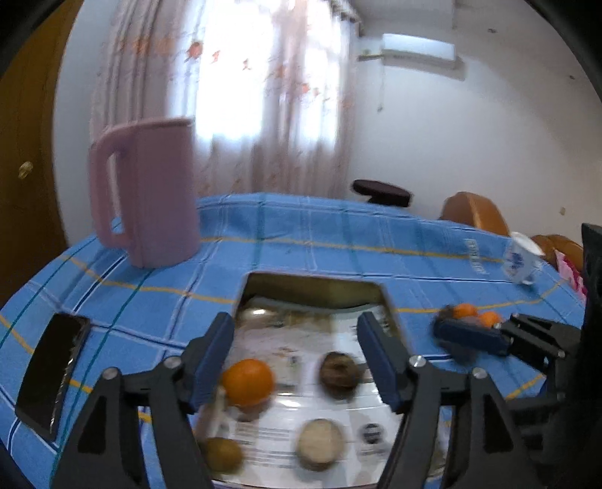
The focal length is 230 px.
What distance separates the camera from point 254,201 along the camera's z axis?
1.386ft

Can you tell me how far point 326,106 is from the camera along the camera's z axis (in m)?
1.725

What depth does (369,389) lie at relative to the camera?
168 millimetres

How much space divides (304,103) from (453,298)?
1654mm

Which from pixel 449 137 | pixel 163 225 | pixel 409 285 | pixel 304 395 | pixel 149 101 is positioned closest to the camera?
pixel 304 395

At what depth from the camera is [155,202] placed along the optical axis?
264 mm

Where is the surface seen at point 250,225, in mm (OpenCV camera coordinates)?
(-79, -57, 404)

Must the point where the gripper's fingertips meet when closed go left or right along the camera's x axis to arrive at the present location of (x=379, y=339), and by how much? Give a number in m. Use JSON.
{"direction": "right", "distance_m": 0.038}

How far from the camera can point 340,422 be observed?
14.2 centimetres

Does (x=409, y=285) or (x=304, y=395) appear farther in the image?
(x=409, y=285)

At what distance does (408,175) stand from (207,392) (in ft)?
8.677

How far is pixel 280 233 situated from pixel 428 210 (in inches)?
94.14

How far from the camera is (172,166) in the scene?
0.260m

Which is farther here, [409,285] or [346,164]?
[346,164]

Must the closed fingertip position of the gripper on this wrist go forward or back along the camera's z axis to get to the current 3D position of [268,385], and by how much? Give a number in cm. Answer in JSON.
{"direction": "forward", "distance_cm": 2.0}

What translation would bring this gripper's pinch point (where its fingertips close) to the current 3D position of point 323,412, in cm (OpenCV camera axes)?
(2.3, 8.6, 2.0)

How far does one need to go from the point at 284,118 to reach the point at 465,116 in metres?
1.962

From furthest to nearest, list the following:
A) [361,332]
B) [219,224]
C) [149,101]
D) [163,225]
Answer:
[149,101] → [219,224] → [163,225] → [361,332]

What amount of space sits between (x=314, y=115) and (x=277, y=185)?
2.626 feet

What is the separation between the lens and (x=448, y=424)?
0.126 metres

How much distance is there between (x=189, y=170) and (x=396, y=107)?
8.360 ft

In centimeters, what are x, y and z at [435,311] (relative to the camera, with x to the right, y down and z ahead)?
(19.1, 7.3, 26.3)

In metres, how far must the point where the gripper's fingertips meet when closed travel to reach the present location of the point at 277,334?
0.101

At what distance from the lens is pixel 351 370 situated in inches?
6.42

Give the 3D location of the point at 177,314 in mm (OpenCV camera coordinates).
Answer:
(-126, 62, 222)

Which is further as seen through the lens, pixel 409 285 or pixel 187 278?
pixel 409 285

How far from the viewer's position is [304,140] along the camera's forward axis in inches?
63.77
